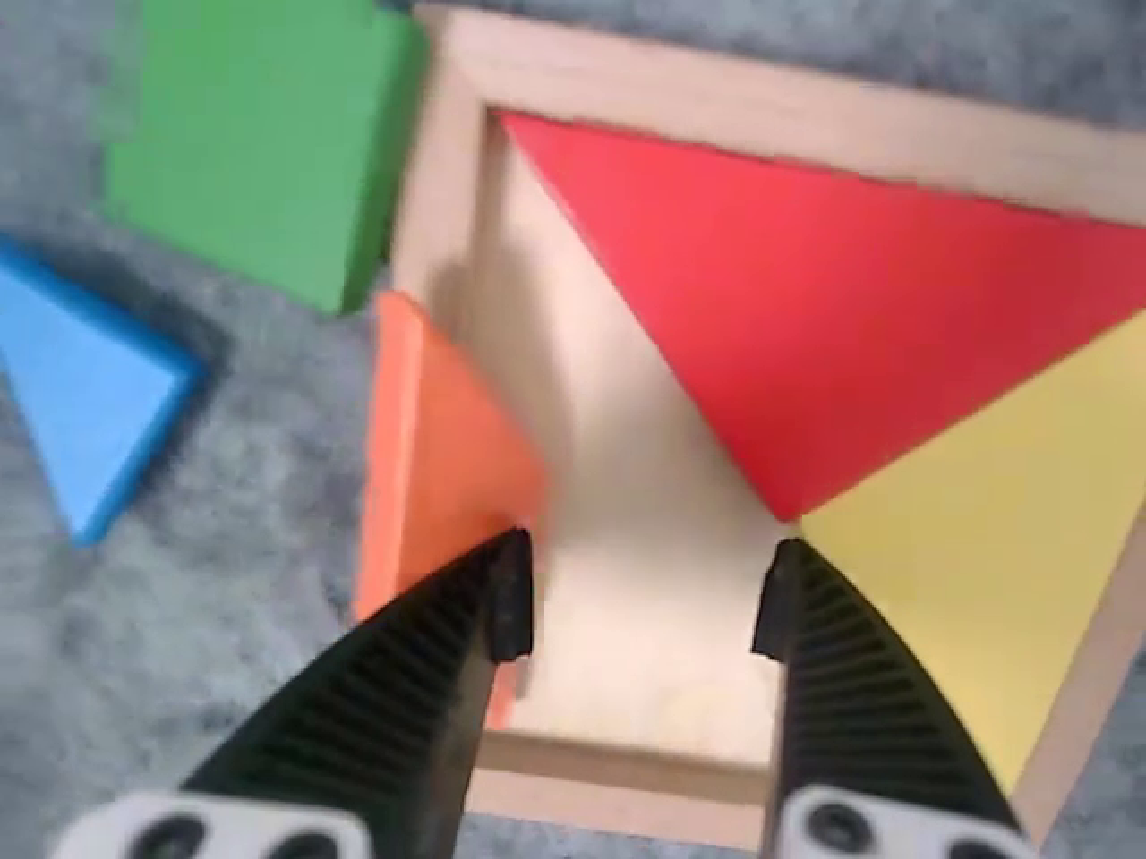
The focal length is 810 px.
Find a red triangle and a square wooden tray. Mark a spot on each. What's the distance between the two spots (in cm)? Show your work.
Red triangle: pixel (824, 306), depth ≈ 11.3 cm
Square wooden tray: pixel (718, 108), depth ≈ 10.4 cm
Offset across the image ≈ 2.9 cm
Depth offset = 11.3 − 10.4 = 0.9 cm
Straight-line distance = √(offset across the image² + depth offset²) = √(2.9² + 0.9²) = 3.0 cm
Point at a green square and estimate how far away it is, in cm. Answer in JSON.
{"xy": [251, 145], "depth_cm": 10.2}
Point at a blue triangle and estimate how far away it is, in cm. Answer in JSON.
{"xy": [83, 401], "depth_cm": 11.6}
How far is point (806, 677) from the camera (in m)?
0.09
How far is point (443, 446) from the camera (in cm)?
10.7
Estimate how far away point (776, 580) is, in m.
0.11
